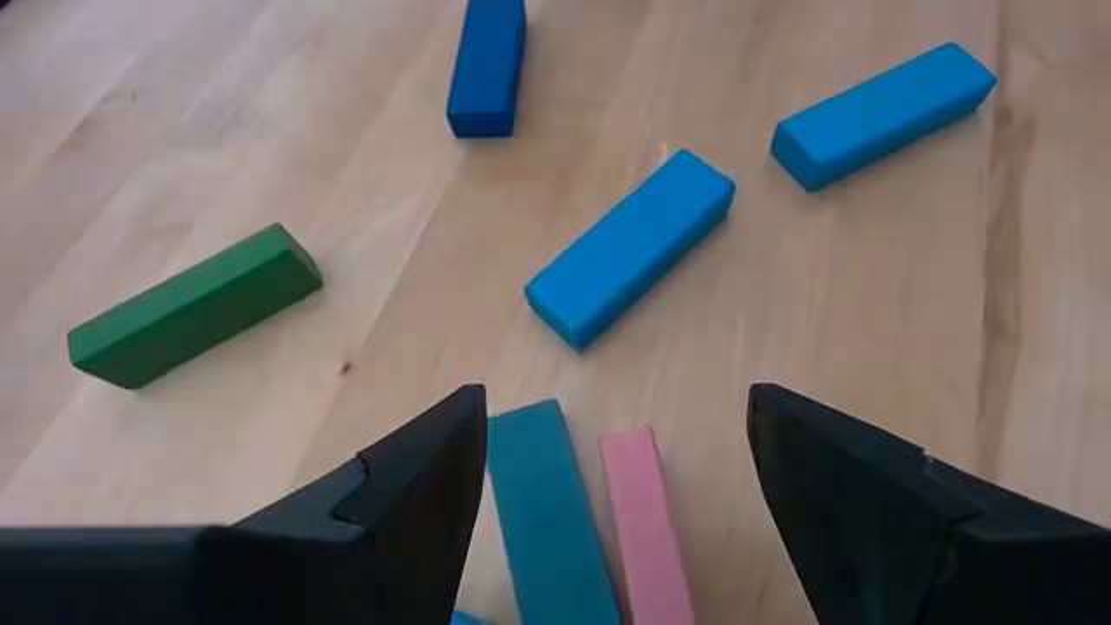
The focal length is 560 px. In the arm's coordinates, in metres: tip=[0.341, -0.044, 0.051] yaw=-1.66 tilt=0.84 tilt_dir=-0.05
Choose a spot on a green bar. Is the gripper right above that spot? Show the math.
Green bar: pixel (240, 285)
Spot straight below the gripper: (607, 462)
Error right in the picture ≈ -0.118 m
Error up in the picture ≈ 0.061 m
Picture right, in the arm's axes = (cos(yaw), sin(yaw)) = (cos(-1.66), sin(-1.66)) = (-0.089, -0.996)
Picture up, in the arm's axes = (-sin(yaw), cos(yaw)) = (0.996, -0.089)
Move = error right × picture right + error up × picture up = -0.118 × (-0.089, -0.996) + 0.061 × (0.996, -0.089) = (0.071, 0.112) m
Target = tip + move = (0.341, -0.044) + (0.071, 0.112) = (0.412, 0.068) m
Length of the move = √(0.071² + 0.112²) = 0.133 m
Lined up (within 0.02 m)? 0.133 ≥ 0.02, so no
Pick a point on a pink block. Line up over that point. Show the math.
Pink block: pixel (653, 575)
Spot straight below the gripper: (607, 462)
Error right in the picture ≈ 0.009 m
Error up in the picture ≈ -0.026 m
Picture right, in the arm's axes = (cos(yaw), sin(yaw)) = (cos(-1.66), sin(-1.66)) = (-0.089, -0.996)
Picture up, in the arm's axes = (-sin(yaw), cos(yaw)) = (0.996, -0.089)
Move = error right × picture right + error up × picture up = 0.009 × (-0.089, -0.996) + (-0.026) × (0.996, -0.089) = (-0.027, -0.007) m
Target = tip + move = (0.341, -0.044) + (-0.027, -0.007) = (0.314, -0.051) m
Length of the move = √((-0.027)² + (-0.007)²) = 0.028 m
Lined up already (within 0.02 m)? 0.028 ≥ 0.02, so no
